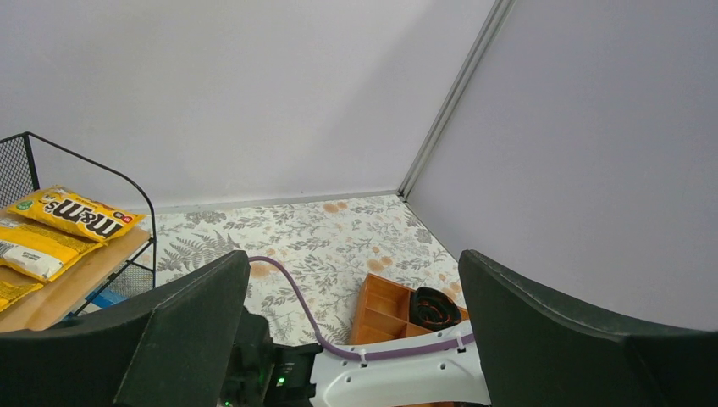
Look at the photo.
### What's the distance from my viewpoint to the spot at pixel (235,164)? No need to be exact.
77 centimetres

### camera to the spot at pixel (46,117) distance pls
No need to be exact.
54 centimetres

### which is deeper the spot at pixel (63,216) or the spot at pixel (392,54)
the spot at pixel (392,54)

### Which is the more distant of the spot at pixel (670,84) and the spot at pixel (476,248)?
the spot at pixel (476,248)

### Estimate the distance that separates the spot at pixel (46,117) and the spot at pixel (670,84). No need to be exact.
102 centimetres

